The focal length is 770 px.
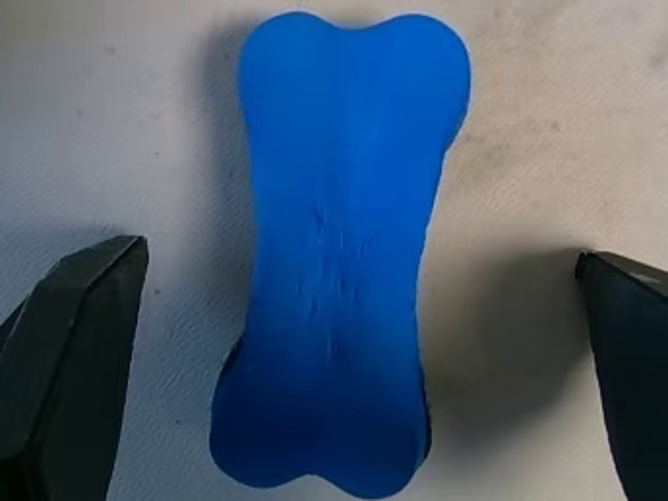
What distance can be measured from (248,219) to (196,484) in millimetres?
49

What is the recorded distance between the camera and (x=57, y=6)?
0.415 ft

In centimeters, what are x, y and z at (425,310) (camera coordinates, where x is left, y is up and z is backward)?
(-1.6, -1.0, -13.4)

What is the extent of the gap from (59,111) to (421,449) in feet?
0.270

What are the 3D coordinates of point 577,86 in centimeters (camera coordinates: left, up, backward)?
(-4.1, 2.8, -12.8)

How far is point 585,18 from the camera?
0.127m

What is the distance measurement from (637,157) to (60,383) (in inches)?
3.86

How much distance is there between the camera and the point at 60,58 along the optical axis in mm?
127

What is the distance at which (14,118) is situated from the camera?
0.129 metres

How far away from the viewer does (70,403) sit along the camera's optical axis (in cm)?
8.4

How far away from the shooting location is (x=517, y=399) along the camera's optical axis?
13.5 centimetres

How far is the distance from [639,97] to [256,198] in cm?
6.6

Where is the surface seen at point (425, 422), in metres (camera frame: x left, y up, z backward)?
(-0.014, -0.027, -0.122)

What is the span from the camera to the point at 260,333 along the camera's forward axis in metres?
0.121

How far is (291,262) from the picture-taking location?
119 mm

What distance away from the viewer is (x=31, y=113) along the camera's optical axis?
0.129 m

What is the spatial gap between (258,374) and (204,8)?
61 millimetres
